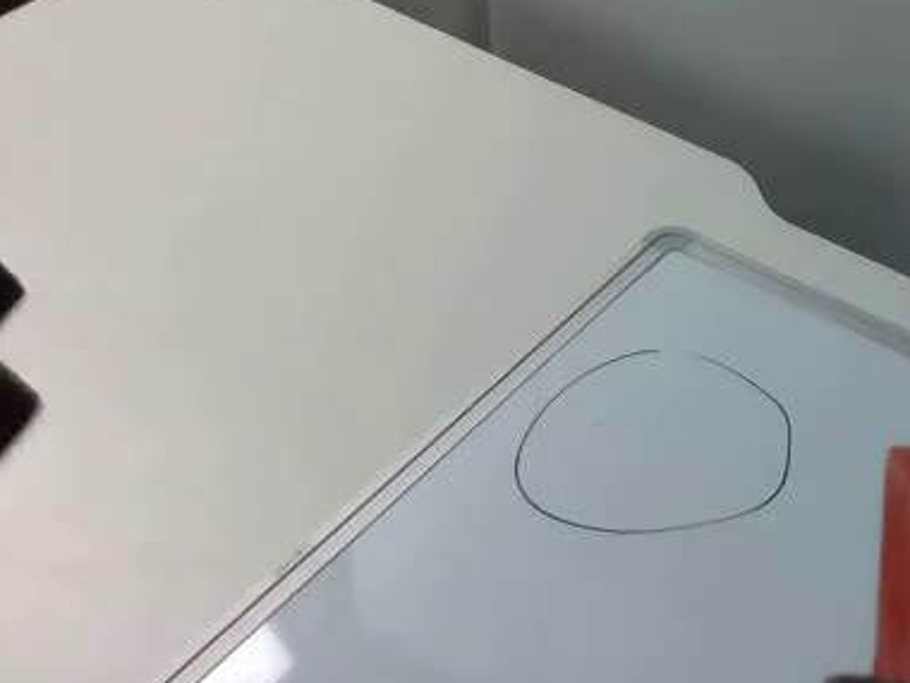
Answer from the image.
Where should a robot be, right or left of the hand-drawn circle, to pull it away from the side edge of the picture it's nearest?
left
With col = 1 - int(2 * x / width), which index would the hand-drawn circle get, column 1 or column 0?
column 0
